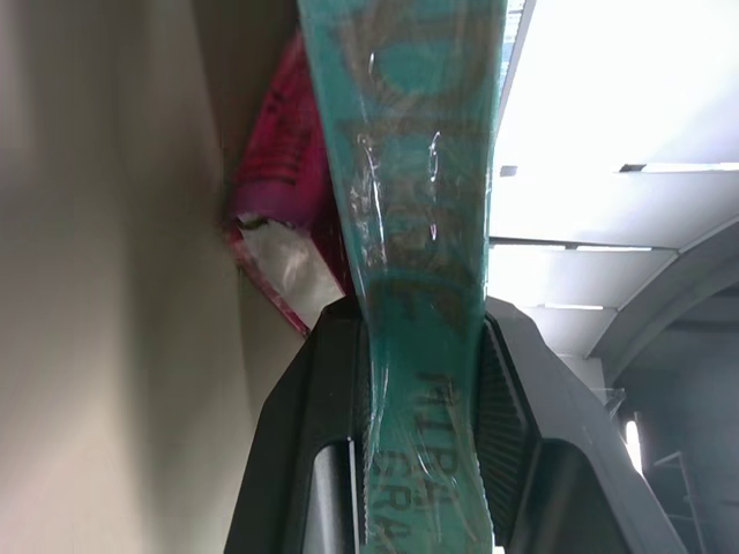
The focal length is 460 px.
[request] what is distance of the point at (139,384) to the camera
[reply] ~8.8 centimetres
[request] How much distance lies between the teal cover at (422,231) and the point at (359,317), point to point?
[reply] ~2.1 centimetres
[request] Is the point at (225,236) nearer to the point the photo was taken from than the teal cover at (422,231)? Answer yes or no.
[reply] no
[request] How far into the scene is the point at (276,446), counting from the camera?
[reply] ~6.3 centimetres
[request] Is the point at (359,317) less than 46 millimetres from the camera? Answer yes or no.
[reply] no
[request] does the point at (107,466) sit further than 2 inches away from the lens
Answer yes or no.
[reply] yes
